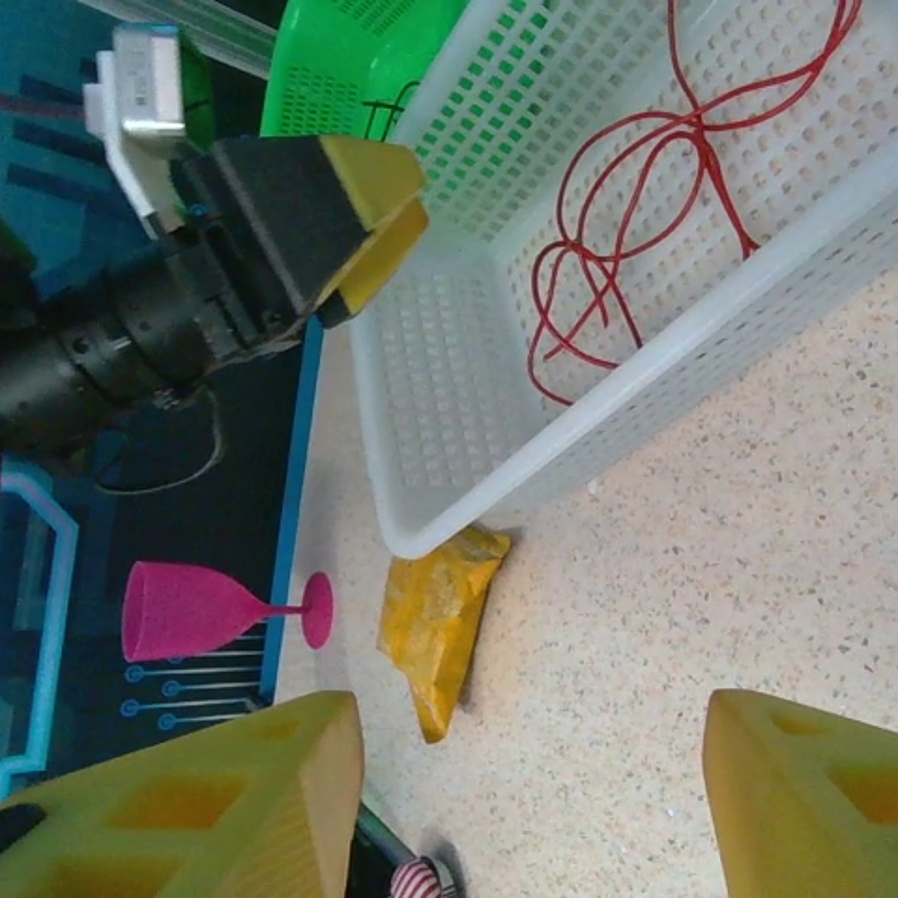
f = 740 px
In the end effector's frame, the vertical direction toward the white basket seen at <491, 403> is down.
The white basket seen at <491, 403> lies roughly 0.378 m from the fingertips.
